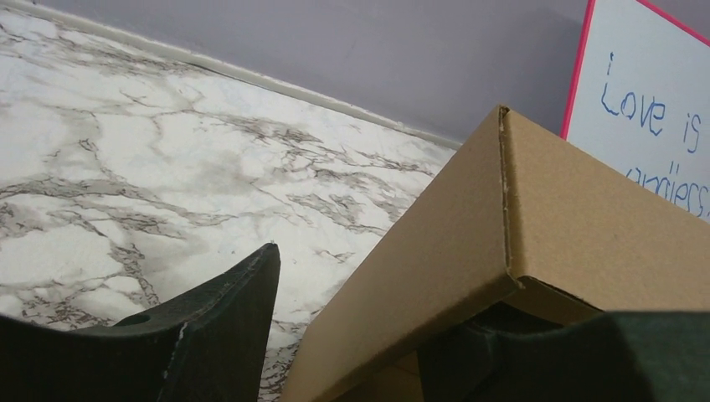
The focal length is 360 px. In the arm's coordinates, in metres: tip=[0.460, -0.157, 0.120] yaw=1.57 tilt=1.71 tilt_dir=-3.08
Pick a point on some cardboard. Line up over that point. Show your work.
Cardboard: pixel (531, 230)
Going straight down, the gripper lands at: (269, 359)
Gap right in the image ~ 0.014 m
Gap up in the image ~ -0.048 m (measured parallel to the ground, though from here the point appears above the landing spot)
Image right, in the arm's axes = (cos(yaw), sin(yaw)) = (cos(1.57), sin(1.57)) = (0.001, 1.000)
Image up, in the arm's axes = (-sin(yaw), cos(yaw)) = (-1.000, 0.001)
Move = gap right * image right + gap up * image up = 0.014 * (0.001, 1.000) + (-0.048) * (-1.000, 0.001) = (0.048, 0.014) m
Target = tip + move = (0.460, -0.157) + (0.048, 0.014) = (0.508, -0.143) m
Distance to move = sqrt(0.048**2 + 0.014**2) = 0.050 m
Lined up before the move (within 0.02 m)? 0.050 >= 0.02, so no
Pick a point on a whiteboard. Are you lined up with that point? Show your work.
Whiteboard: pixel (637, 116)
Going straight down, the gripper lands at: (269, 359)
Gap right in the image ~ 0.340 m
Gap up in the image ~ 0.278 m
Image right, in the arm's axes = (cos(yaw), sin(yaw)) = (cos(1.57), sin(1.57)) = (0.001, 1.000)
Image up, in the arm's axes = (-sin(yaw), cos(yaw)) = (-1.000, 0.001)
Move = gap right * image right + gap up * image up = 0.340 * (0.001, 1.000) + 0.278 * (-1.000, 0.001) = (-0.278, 0.340) m
Target = tip + move = (0.460, -0.157) + (-0.278, 0.340) = (0.182, 0.183) m
Distance to move = sqrt((-0.278)**2 + 0.340**2) = 0.439 m
Lined up (within 0.02 m)? 0.439 >= 0.02, so no
